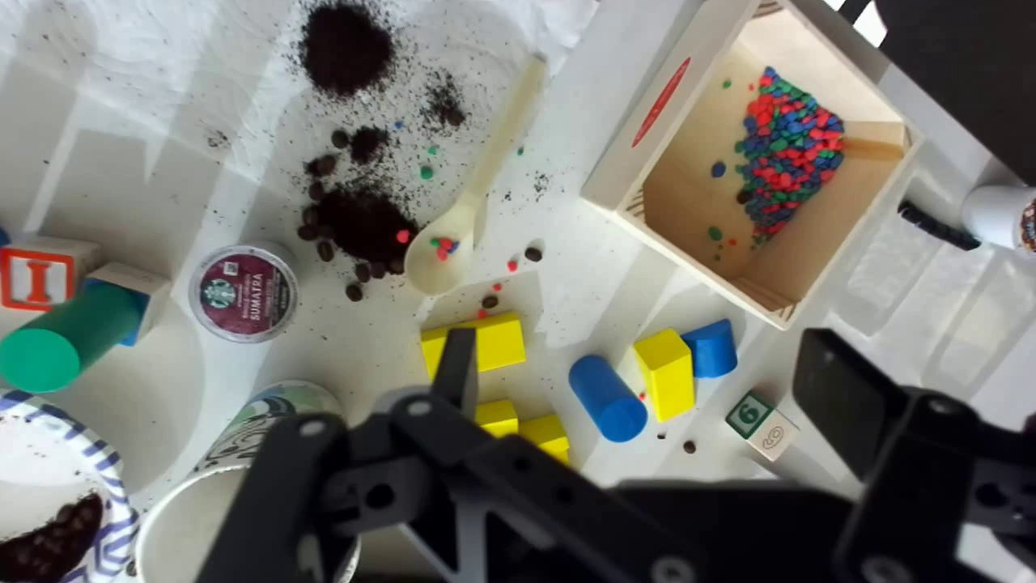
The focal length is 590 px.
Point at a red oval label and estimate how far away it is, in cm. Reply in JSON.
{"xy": [661, 101], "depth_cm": 31.8}
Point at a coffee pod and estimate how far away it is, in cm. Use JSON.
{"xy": [243, 293], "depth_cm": 28.5}
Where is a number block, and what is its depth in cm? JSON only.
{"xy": [762, 427], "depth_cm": 39.8}
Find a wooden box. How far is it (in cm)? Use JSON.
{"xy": [628, 171], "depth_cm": 30.9}
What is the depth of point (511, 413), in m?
0.366
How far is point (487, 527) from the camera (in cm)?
9.6
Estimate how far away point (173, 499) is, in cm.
24.8
